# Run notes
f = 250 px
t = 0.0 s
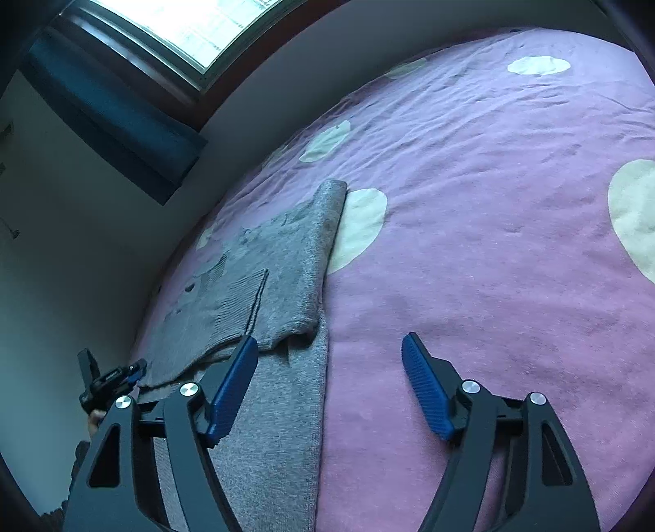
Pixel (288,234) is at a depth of 0.262 metres.
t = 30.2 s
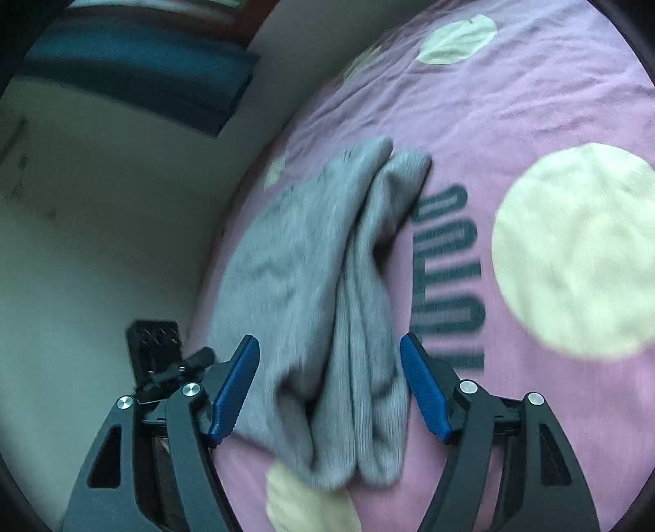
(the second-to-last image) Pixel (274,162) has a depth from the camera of 0.531 metres.
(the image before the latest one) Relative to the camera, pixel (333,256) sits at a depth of 0.201 metres.
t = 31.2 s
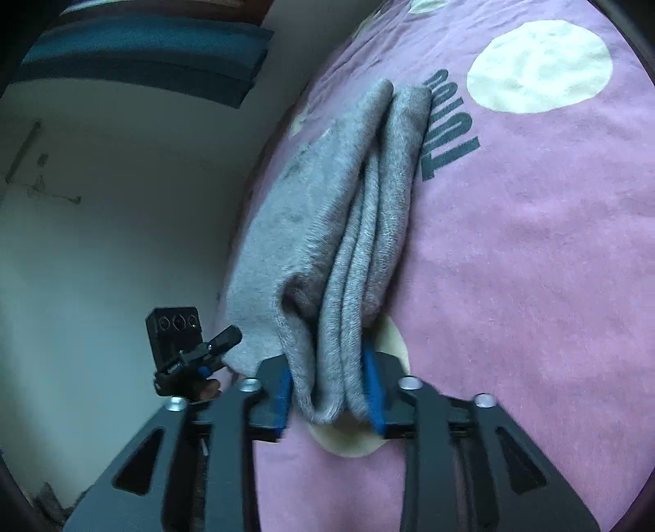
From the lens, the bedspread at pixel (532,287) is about 0.069 metres away.
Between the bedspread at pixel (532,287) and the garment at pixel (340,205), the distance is 0.094 metres.
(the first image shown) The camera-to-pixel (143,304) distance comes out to 0.966 metres.
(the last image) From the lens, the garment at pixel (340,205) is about 0.121 metres away.
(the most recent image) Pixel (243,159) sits 1.151 metres from the camera.
